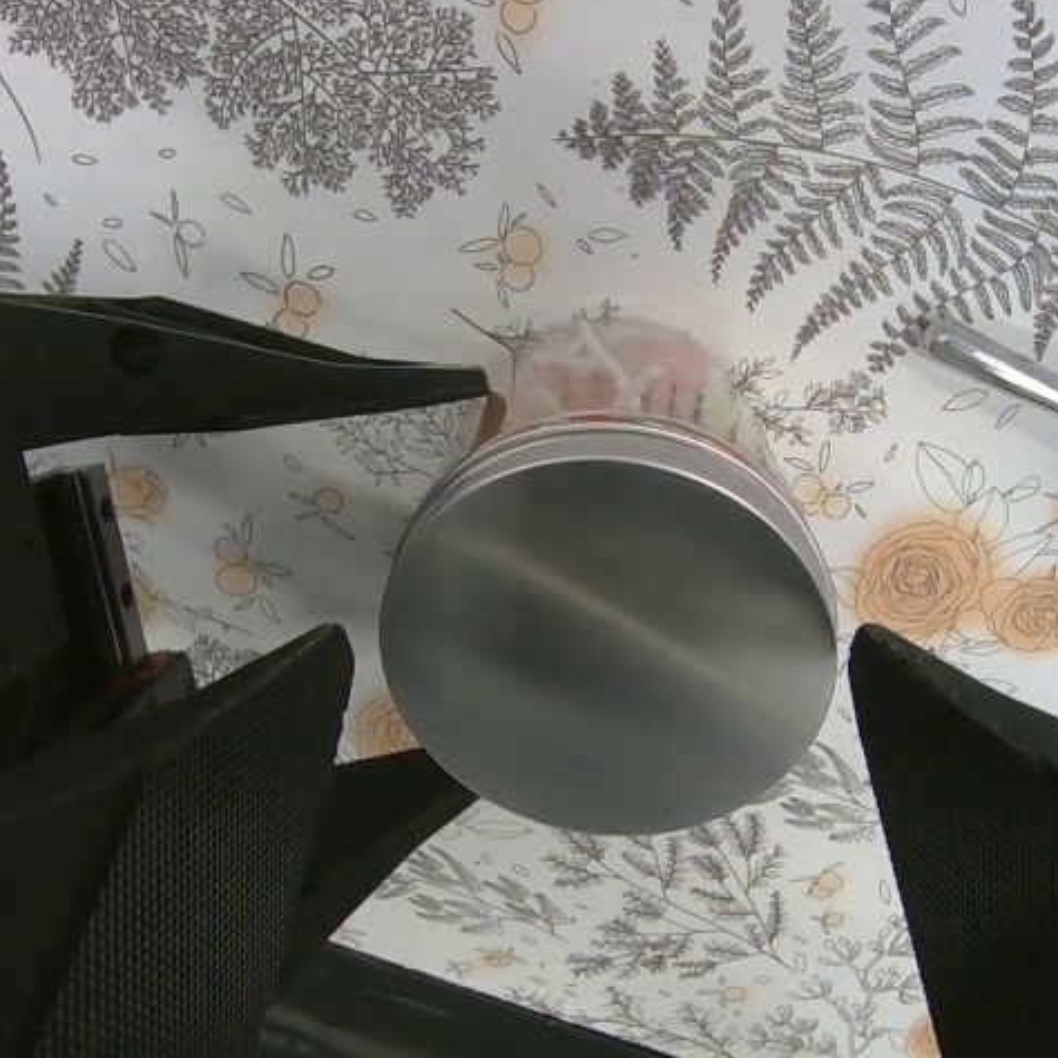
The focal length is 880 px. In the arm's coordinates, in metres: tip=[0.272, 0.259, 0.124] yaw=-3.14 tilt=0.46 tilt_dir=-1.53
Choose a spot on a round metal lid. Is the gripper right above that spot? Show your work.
Round metal lid: at (612, 650)
Spot straight below the gripper: (598, 627)
Error right in the picture ≈ 0.003 m
Error up in the picture ≈ -0.005 m
Picture right, in the arm's axes = (cos(yaw), sin(yaw)) = (cos(-3.14), sin(-3.14)) = (-1.000, -0.002)
Picture up, in the arm's axes = (-sin(yaw), cos(yaw)) = (0.002, -1.000)
Move = error right × picture right + error up × picture up = 0.003 × (-1.000, -0.002) + (-0.005) × (0.002, -1.000) = (-0.003, 0.005) m
New position = tip + move = (0.272, 0.259) + (-0.003, 0.005) = (0.269, 0.264) m
Length of the move = √((-0.003)² + 0.005²) = 0.006 m
Lined up (within 0.02 m)? 0.006 < 0.02, so yes
